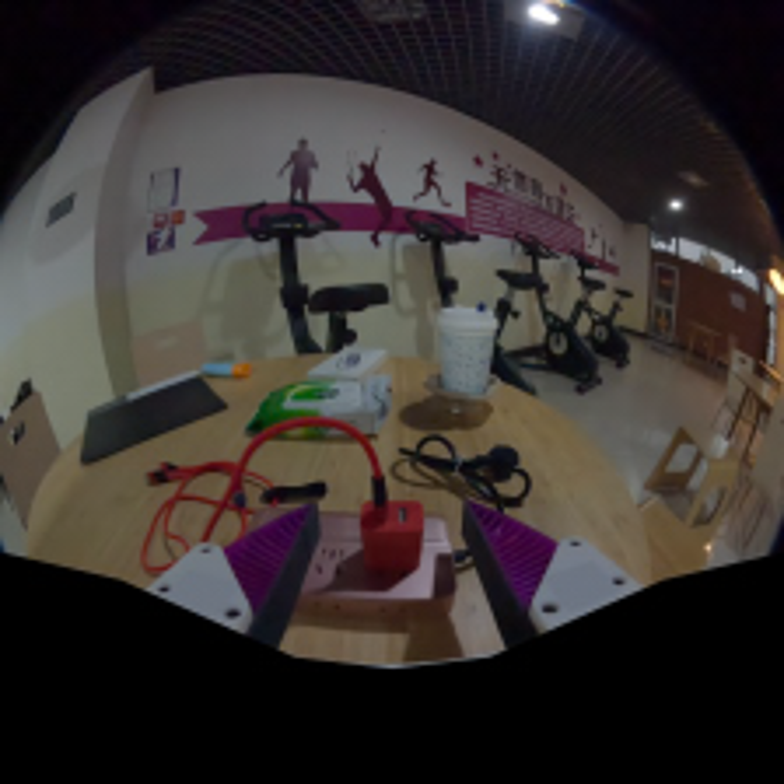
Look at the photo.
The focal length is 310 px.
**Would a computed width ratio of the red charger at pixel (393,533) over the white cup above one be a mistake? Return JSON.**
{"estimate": "yes"}

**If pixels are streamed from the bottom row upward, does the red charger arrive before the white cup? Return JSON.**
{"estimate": "yes"}

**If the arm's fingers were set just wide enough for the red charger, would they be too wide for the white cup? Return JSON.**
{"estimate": "no"}

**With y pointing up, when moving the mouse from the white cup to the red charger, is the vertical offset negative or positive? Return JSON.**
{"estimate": "negative"}

